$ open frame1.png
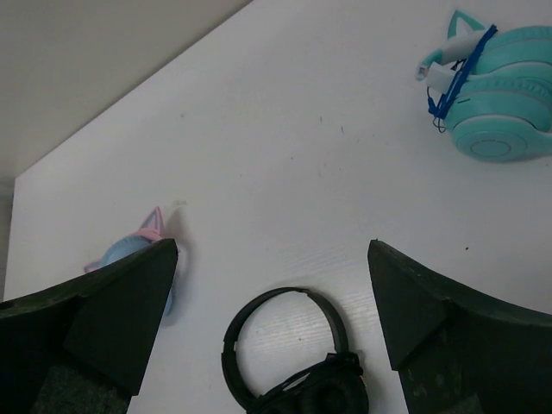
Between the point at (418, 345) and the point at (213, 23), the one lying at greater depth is the point at (213, 23).
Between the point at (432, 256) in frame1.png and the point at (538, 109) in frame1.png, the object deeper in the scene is the point at (432, 256) in frame1.png.
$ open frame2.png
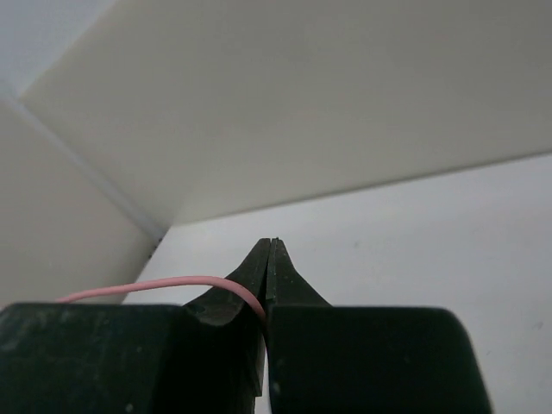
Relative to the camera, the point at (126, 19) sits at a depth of 55.9 cm.
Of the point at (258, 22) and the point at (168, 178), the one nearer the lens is the point at (258, 22).
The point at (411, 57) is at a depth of 49.4 cm.
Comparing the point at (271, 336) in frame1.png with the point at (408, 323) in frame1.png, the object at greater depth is the point at (271, 336) in frame1.png.
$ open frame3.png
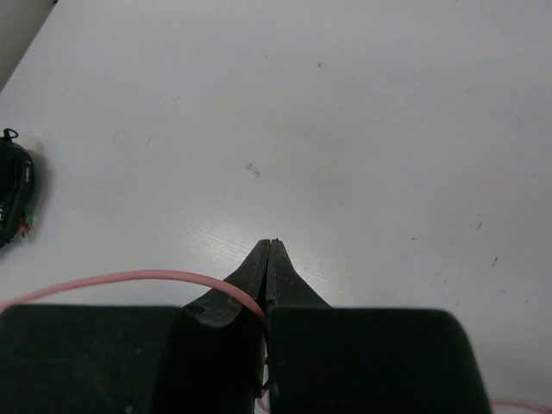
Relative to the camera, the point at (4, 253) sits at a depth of 50.2 cm.
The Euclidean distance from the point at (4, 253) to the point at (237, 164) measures 38.5 cm.
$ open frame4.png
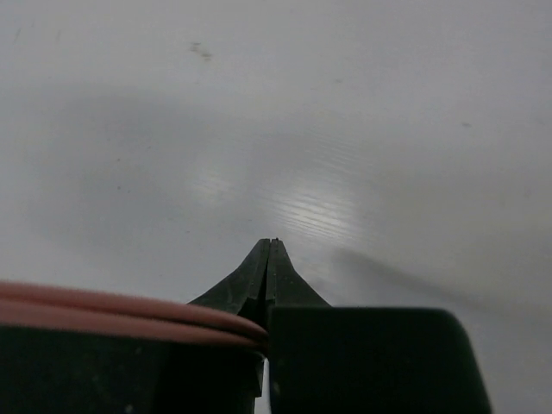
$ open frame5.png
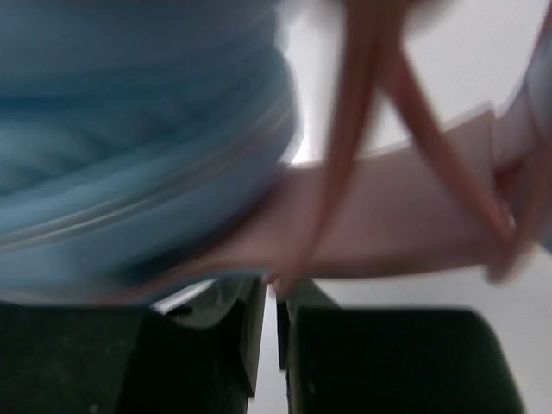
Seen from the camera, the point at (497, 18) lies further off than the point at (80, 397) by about 28.5 cm.
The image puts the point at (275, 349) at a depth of 35.0 cm.
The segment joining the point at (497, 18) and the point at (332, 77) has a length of 16.0 cm.
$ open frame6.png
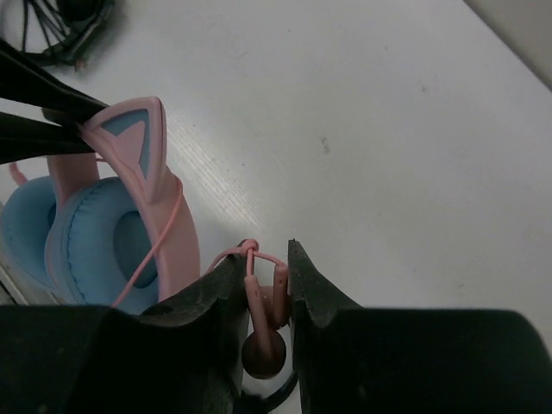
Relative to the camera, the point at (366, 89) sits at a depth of 48.1 cm.
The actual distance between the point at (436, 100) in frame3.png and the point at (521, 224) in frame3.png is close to 16.5 cm.
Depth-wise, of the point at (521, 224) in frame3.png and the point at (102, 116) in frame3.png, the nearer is the point at (521, 224) in frame3.png.
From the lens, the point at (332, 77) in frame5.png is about 35.4 cm away.
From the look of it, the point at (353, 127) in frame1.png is 43.4 cm from the camera.
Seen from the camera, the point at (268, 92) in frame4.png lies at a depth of 24.9 cm.
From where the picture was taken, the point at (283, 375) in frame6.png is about 42.0 cm away.
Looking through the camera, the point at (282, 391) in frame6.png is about 40.5 cm away.
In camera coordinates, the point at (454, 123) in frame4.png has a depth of 20.5 cm.
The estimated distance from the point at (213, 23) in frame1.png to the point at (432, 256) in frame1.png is 55.3 cm.
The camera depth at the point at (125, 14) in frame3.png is 59.3 cm.
